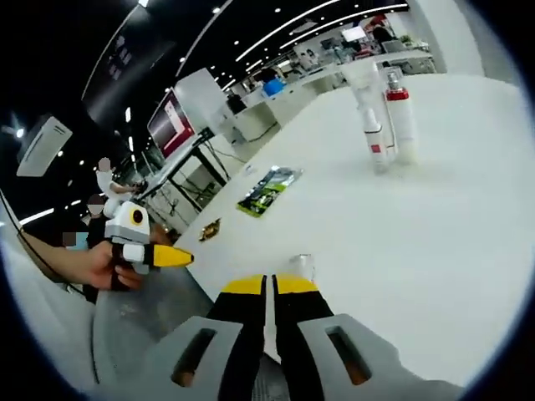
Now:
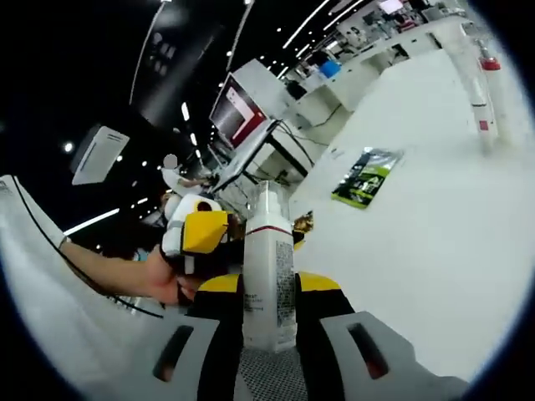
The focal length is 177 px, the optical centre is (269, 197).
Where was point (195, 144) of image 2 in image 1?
[131, 148]
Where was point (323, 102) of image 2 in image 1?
[259, 119]
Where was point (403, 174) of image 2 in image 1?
[299, 189]
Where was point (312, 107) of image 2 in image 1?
[248, 122]
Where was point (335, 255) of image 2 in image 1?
[233, 254]
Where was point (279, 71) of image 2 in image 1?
[225, 83]
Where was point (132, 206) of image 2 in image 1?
[66, 207]
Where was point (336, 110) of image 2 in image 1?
[271, 127]
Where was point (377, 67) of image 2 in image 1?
[319, 90]
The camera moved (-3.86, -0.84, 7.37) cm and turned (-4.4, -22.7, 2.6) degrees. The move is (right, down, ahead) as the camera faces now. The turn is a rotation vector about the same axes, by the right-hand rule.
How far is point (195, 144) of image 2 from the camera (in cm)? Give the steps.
In image 1: (131, 148)
Lens distortion: too large to triangulate
Depth by eye ≈ 448.2 cm
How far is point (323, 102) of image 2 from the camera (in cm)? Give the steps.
In image 1: (259, 119)
Lens distortion: too large to triangulate
Depth by eye ≈ 324.5 cm
